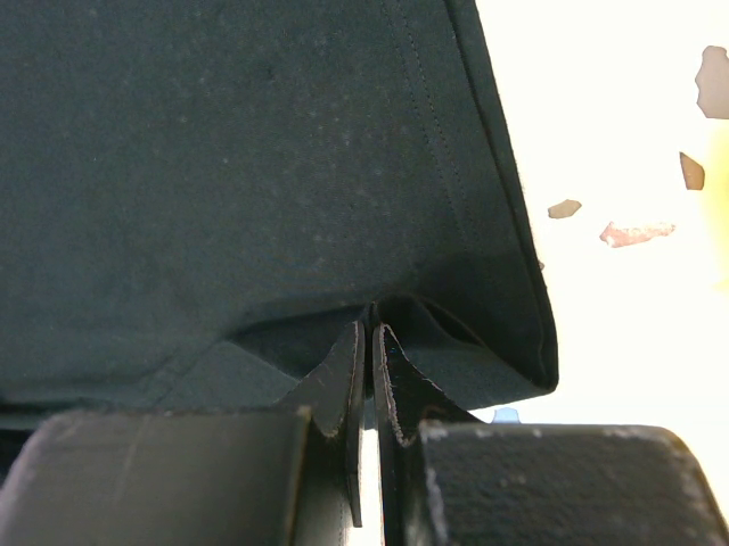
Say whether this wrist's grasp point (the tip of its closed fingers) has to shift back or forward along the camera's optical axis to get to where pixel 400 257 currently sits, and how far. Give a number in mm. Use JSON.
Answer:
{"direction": "forward", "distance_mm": 25}

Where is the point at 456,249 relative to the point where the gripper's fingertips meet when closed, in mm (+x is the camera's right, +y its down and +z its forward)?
(32, -29, 15)

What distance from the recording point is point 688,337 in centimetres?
15.0

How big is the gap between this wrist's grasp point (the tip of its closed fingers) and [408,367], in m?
0.049

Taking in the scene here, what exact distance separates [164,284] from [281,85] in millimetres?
121

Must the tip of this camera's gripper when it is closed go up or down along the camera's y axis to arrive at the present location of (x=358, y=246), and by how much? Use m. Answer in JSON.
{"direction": "up", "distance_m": 0.031}

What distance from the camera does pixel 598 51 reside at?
0.127 metres

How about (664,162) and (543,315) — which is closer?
(664,162)

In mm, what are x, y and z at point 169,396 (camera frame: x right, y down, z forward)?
(-120, 68, 261)

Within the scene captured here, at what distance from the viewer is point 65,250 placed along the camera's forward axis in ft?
0.795

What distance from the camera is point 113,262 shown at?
233 mm

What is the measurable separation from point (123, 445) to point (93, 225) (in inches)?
9.25

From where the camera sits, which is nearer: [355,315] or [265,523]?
[265,523]

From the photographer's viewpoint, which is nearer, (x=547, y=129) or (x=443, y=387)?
(x=547, y=129)

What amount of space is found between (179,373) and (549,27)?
237mm

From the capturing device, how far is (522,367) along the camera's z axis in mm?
172

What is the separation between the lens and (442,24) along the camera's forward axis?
0.448 ft

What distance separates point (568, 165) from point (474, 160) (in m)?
0.030

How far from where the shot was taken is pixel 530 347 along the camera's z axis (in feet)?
0.550

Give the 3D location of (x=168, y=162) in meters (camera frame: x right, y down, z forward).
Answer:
(-0.090, -0.052, 0.195)

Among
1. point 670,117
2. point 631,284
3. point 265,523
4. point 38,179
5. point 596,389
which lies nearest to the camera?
point 265,523

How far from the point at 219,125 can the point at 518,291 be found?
13.3 cm

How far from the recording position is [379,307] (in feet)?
0.599

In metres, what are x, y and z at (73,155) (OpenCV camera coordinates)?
(-0.144, -0.060, 0.213)

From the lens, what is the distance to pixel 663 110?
12.7cm

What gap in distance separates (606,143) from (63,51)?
219 mm

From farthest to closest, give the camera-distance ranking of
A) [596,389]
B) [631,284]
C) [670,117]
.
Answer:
[596,389]
[631,284]
[670,117]
